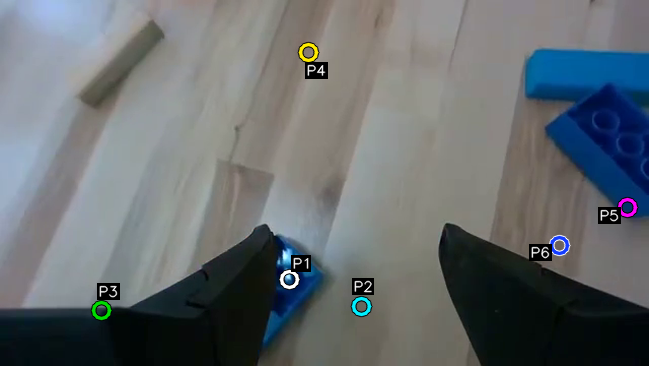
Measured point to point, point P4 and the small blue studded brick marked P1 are 5.9 inches apart.
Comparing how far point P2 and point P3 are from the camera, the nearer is point P3.
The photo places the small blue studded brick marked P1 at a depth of 6.7 inches.
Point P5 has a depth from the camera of 6.7 inches.
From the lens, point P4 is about 8.8 inches away.
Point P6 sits 7.0 inches from the camera.
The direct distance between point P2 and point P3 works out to 6.3 inches.
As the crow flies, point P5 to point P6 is 1.5 inches.
